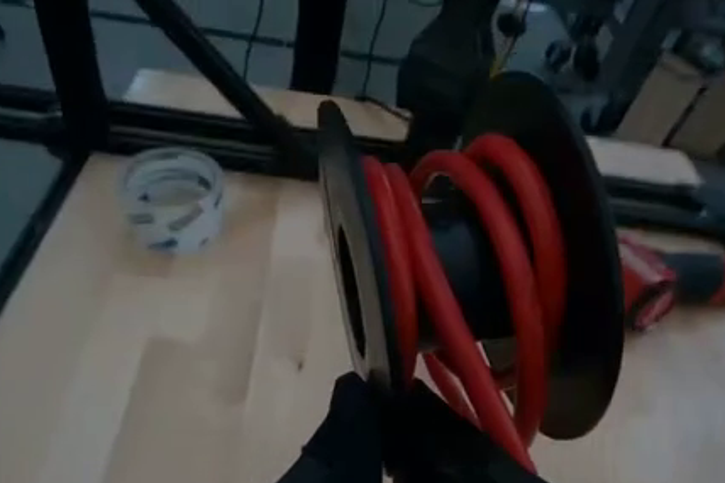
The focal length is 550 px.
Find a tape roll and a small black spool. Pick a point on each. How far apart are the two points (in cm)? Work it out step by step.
Tape roll: at (175, 178), depth ≈ 53.4 cm
Small black spool: at (520, 111), depth ≈ 10.1 cm
Offset in the image plane ≈ 20.7 cm
Depth offset = 53.4 - 10.1 = 43.3 cm
Total distance = sqrt(offset in the image plane^2 + depth offset^2) = sqrt(20.7^2 + 43.3^2) = 48.0 cm
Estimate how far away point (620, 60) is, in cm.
221.2
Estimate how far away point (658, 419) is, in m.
0.462
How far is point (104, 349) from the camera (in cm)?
43.0
